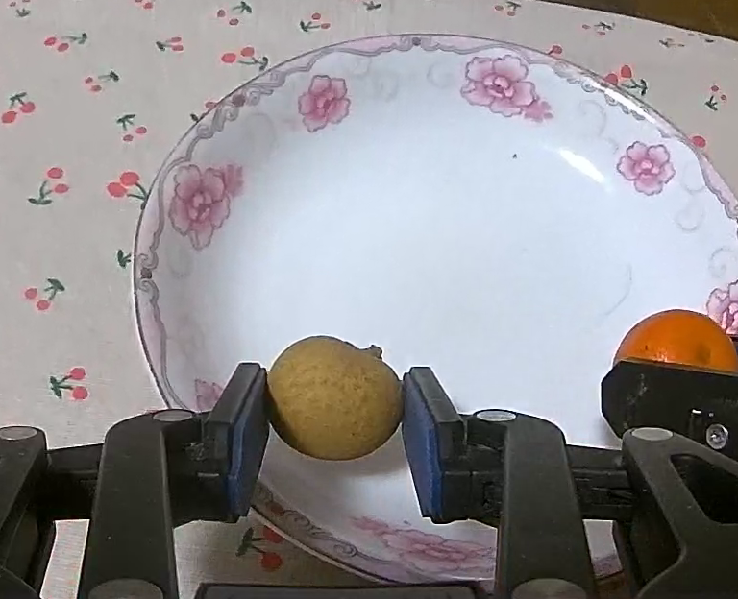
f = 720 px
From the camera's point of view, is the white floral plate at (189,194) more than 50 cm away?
No

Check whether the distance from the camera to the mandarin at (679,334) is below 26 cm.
Yes

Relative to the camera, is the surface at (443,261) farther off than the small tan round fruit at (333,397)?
Yes

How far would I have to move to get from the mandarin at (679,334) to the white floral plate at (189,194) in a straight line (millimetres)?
Around 141 mm.

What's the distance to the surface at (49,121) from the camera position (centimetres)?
Roughly 25.3 cm from the viewpoint.

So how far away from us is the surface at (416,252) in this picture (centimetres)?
Maybe 22.9 cm.

